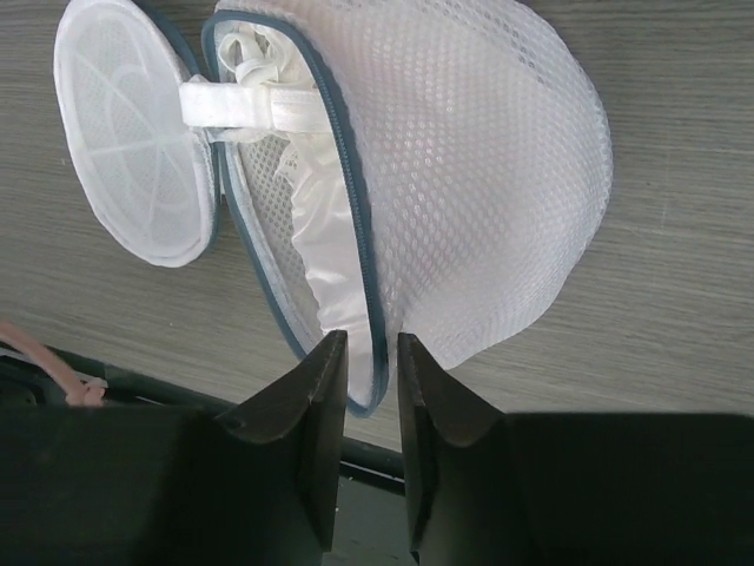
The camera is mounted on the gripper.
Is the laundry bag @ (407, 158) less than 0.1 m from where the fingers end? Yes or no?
yes
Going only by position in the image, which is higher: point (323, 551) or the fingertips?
the fingertips
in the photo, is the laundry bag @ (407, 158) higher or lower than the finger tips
higher
